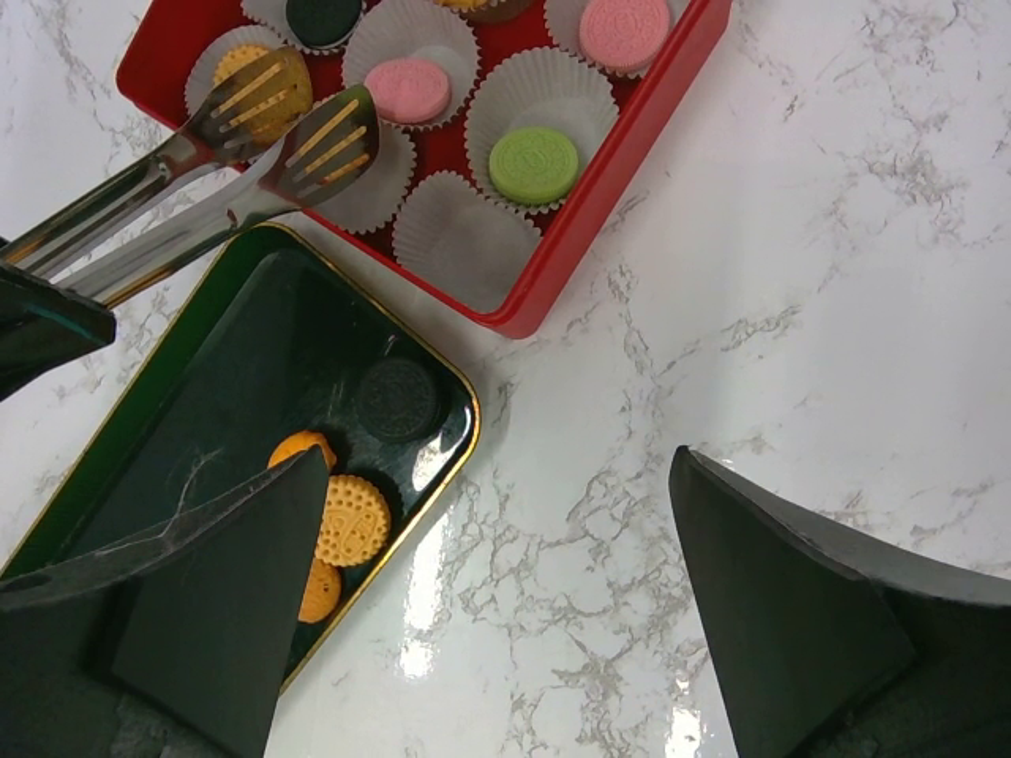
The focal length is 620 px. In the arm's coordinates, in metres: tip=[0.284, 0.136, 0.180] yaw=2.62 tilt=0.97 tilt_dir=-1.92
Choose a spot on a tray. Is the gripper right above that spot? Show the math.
Tray: at (269, 348)
Spot straight below the gripper: (582, 448)
Offset right in the picture ≈ -0.177 m
Offset up in the picture ≈ 0.057 m
Picture right, in the arm's axes = (cos(yaw), sin(yaw)) = (cos(2.62), sin(2.62)) = (-0.867, 0.498)
Picture up, in the arm's axes = (-sin(yaw), cos(yaw)) = (-0.498, -0.867)
Move = offset right × picture right + offset up × picture up = -0.177 × (-0.867, 0.498) + 0.057 × (-0.498, -0.867) = (0.125, -0.138) m
Target = tip + move = (0.284, 0.136) + (0.125, -0.138) = (0.409, -0.002) m
Length of the move = √(0.125² + (-0.138)²) = 0.186 m
Lined up (within 0.02 m)? 0.186 ≥ 0.02, so no
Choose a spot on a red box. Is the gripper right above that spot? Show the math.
Red box: at (177, 30)
Spot straight below the gripper: (582, 448)
Offset right in the picture ≈ -0.203 m
Offset up in the picture ≈ 0.223 m
Picture right, in the arm's axes = (cos(yaw), sin(yaw)) = (cos(2.62), sin(2.62)) = (-0.867, 0.498)
Picture up, in the arm's axes = (-sin(yaw), cos(yaw)) = (-0.498, -0.867)
Move = offset right × picture right + offset up × picture up = -0.203 × (-0.867, 0.498) + 0.223 × (-0.498, -0.867) = (0.065, -0.294) m
Target = tip + move = (0.284, 0.136) + (0.065, -0.294) = (0.349, -0.158) m
Length of the move = √(0.065² + (-0.294)²) = 0.301 m
Lined up (within 0.02 m)? 0.301 ≥ 0.02, so no
